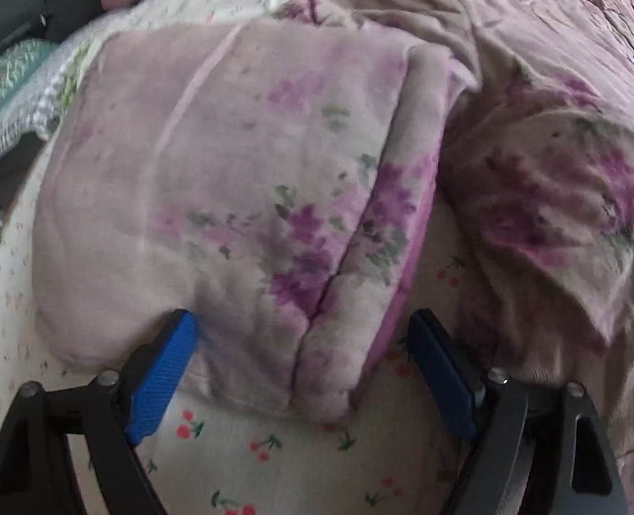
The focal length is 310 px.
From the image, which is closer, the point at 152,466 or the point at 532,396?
the point at 532,396

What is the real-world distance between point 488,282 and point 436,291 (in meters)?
0.021

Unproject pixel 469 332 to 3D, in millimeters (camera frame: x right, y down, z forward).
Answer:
(57, 29, 104)

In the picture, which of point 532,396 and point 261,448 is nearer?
point 532,396

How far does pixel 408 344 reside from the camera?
109 mm

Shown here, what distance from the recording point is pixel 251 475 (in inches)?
3.84

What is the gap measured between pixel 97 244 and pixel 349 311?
0.105 meters

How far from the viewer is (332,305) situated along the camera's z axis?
98 mm

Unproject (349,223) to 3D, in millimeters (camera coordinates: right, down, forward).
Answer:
(11, -11, 103)

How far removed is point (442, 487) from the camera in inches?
3.25

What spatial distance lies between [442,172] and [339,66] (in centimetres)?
6.6

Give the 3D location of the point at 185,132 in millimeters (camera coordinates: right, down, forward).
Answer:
(-56, -52, 115)

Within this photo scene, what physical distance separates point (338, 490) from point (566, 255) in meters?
0.112

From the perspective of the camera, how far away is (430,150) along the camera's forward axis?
102mm

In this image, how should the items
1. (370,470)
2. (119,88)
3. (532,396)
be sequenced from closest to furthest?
(532,396), (370,470), (119,88)

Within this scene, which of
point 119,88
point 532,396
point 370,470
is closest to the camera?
point 532,396

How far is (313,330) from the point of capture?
9.8cm

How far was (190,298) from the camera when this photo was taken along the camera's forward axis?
0.109m

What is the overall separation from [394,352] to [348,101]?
98 mm

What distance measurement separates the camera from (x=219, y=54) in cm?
12.2

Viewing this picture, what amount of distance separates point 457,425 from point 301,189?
9.0cm

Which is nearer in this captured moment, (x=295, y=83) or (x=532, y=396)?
(x=532, y=396)

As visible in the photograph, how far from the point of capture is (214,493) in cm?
9.6
